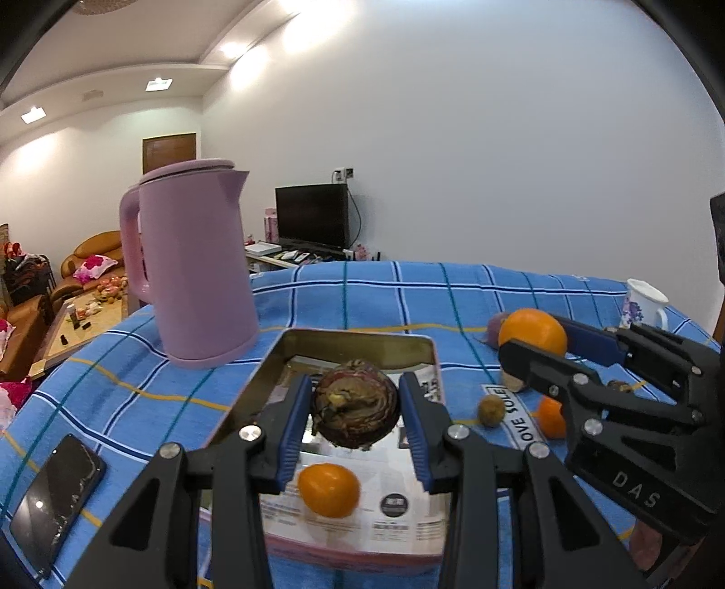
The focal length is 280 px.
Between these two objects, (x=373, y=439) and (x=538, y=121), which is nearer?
(x=373, y=439)

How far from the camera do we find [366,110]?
1.470 metres

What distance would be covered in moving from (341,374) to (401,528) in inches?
4.53

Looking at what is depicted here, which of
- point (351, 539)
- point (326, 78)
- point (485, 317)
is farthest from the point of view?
point (326, 78)

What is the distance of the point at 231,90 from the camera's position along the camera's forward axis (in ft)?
7.676

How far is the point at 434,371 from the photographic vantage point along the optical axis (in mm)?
228

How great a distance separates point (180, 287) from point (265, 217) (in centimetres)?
232.4

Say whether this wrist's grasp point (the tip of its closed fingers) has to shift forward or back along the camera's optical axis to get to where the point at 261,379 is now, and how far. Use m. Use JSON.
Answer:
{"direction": "forward", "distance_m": 0.089}

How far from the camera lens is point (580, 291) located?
38.6 cm

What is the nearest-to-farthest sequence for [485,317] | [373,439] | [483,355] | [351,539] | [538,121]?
[373,439], [351,539], [483,355], [485,317], [538,121]

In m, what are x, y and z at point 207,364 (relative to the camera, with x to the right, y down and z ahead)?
(-0.169, 0.062, 0.282)

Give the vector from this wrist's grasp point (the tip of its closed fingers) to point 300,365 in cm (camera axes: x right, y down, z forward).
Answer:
(-5.7, 2.4, 15.1)

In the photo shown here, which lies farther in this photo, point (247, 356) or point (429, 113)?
point (429, 113)

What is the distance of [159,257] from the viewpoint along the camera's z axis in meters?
0.233

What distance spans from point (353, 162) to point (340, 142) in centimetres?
20.0

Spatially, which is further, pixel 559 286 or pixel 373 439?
pixel 559 286

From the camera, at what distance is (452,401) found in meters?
0.239

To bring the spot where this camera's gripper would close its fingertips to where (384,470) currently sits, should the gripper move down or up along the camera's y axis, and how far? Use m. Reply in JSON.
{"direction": "down", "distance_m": 0.081}

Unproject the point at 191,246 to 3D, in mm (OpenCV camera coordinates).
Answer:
(-164, -63, 239)

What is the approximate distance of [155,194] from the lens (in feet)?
0.677

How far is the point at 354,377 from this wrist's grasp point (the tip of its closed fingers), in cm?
1.6

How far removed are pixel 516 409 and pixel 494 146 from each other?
4.549ft

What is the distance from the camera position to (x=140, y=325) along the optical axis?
0.311 m

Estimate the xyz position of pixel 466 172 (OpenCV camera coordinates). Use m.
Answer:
(0.591, -0.726, 1.250)

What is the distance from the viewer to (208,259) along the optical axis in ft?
0.835

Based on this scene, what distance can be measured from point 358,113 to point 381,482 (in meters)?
1.962

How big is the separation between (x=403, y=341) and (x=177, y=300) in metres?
0.239
